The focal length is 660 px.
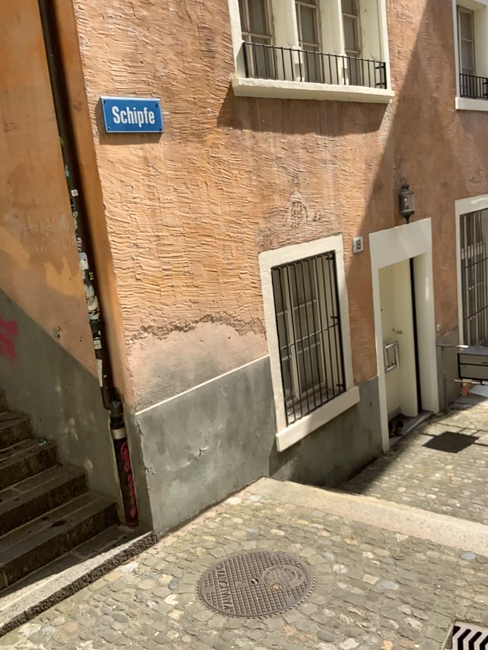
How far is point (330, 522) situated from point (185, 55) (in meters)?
3.46

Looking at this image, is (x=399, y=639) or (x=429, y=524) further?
(x=429, y=524)

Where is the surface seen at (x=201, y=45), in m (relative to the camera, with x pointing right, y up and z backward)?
(-0.31, 2.02, -4.81)

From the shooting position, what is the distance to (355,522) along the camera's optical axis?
15.2 feet

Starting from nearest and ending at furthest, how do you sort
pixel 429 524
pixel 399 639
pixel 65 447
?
pixel 399 639
pixel 429 524
pixel 65 447

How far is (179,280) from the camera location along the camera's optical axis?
4.76 m

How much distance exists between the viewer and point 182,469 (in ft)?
16.0

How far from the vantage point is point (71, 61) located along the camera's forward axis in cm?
397

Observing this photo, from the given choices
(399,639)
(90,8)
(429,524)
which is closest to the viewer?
(399,639)

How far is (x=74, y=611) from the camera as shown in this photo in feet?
12.7

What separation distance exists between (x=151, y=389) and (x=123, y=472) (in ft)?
2.01

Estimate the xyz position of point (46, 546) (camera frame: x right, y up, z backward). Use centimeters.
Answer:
(-131, -147, -436)

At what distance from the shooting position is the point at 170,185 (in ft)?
15.2

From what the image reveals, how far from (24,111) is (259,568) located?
10.9 feet

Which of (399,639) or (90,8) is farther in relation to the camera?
(90,8)

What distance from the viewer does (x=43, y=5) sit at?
13.6 feet

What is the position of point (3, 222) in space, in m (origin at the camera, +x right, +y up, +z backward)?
(-1.72, 0.74, -4.75)

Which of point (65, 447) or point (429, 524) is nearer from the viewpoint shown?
point (429, 524)

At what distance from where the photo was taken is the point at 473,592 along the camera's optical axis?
12.2 feet

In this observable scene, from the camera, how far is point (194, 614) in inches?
147

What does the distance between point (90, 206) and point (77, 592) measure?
2.41 m

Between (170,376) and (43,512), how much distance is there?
1.28m

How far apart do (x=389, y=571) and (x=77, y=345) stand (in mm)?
2533
